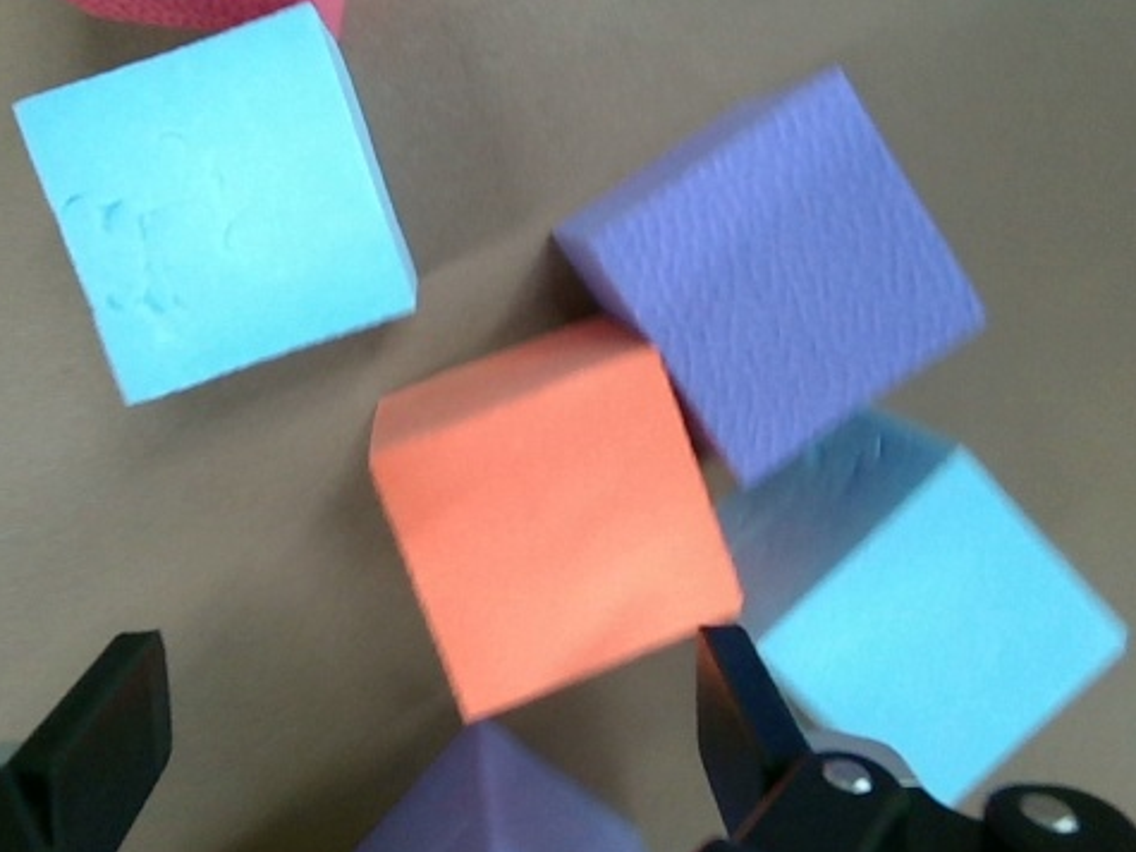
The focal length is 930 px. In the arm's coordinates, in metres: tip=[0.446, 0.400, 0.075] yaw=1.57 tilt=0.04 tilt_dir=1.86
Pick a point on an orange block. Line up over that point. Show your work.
Orange block: at (548, 515)
Where the gripper would land: (434, 591)
Error right in the image ≈ 0.023 m
Error up in the image ≈ 0.015 m
Image right, in the arm's axes = (cos(yaw), sin(yaw)) = (cos(1.57), sin(1.57)) = (0.001, 1.000)
Image up, in the arm's axes = (-sin(yaw), cos(yaw)) = (-1.000, 0.001)
Move = error right × image right + error up × image up = 0.023 × (0.001, 1.000) + 0.015 × (-1.000, 0.001) = (-0.015, 0.023) m
Target = tip + move = (0.446, 0.400) + (-0.015, 0.023) = (0.431, 0.423) m
Distance to move = √((-0.015)² + 0.023²) = 0.027 m
Lined up to begin with (within 0.02 m)? 0.027 ≥ 0.02, so no
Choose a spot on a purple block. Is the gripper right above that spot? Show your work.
Purple block: at (771, 269)
Where the gripper would land: (434, 591)
Error right in the image ≈ 0.068 m
Error up in the image ≈ 0.065 m
Image right, in the arm's axes = (cos(yaw), sin(yaw)) = (cos(1.57), sin(1.57)) = (0.001, 1.000)
Image up, in the arm's axes = (-sin(yaw), cos(yaw)) = (-1.000, 0.001)
Move = error right × image right + error up × image up = 0.068 × (0.001, 1.000) + 0.065 × (-1.000, 0.001) = (-0.065, 0.068) m
Target = tip + move = (0.446, 0.400) + (-0.065, 0.068) = (0.381, 0.468) m
Distance to move = √((-0.065)² + 0.068²) = 0.094 m
Lined up (within 0.02 m)? 0.094 ≥ 0.02, so no
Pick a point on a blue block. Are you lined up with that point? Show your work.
Blue block: at (931, 604)
Where the gripper would land: (434, 591)
Error right in the image ≈ 0.104 m
Error up in the image ≈ -0.007 m
Image right, in the arm's axes = (cos(yaw), sin(yaw)) = (cos(1.57), sin(1.57)) = (0.001, 1.000)
Image up, in the arm's axes = (-sin(yaw), cos(yaw)) = (-1.000, 0.001)
Move = error right × image right + error up × image up = 0.104 × (0.001, 1.000) + (-0.007) × (-1.000, 0.001) = (0.007, 0.104) m
Target = tip + move = (0.446, 0.400) + (0.007, 0.104) = (0.453, 0.504) m
Distance to move = √(0.007² + 0.104²) = 0.104 m
Lined up (within 0.02 m)? 0.104 ≥ 0.02, so no
